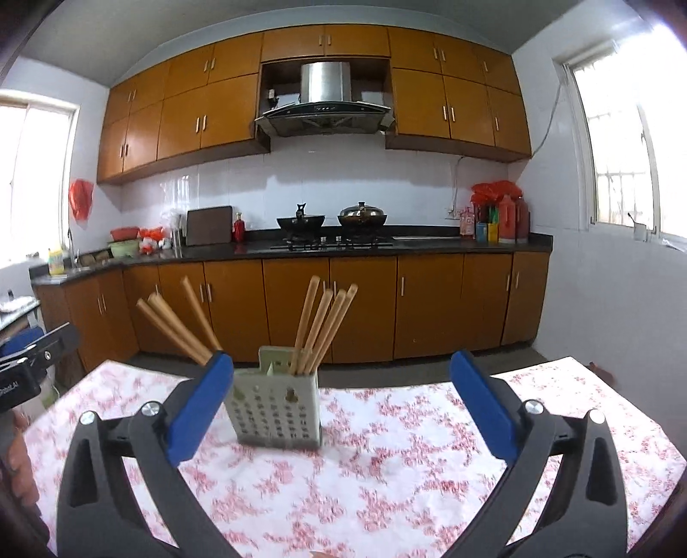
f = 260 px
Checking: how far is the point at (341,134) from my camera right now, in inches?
~71.3 inches
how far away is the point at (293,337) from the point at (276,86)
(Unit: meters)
~1.929 meters
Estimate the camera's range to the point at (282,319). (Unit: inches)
~59.8 inches
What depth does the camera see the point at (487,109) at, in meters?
~1.411 meters
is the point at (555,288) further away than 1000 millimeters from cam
yes
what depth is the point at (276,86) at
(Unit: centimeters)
~166.7 centimeters
